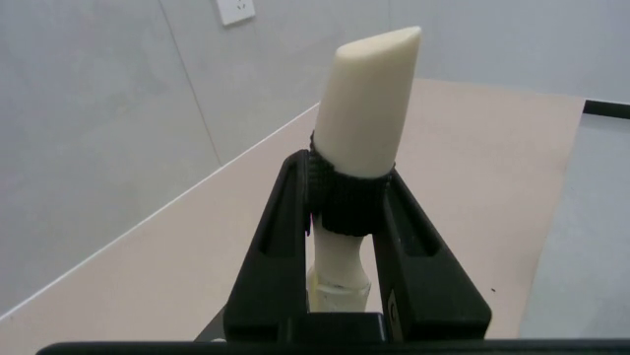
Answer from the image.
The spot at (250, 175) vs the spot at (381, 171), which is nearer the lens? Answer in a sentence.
The spot at (381, 171) is in front.
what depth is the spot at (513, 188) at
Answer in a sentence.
That's 579 millimeters.
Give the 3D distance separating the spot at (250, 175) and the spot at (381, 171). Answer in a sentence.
It's about 620 millimeters.
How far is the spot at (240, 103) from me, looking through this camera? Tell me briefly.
Estimated at 706 millimeters.
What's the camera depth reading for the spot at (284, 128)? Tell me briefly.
Approximately 832 millimeters.
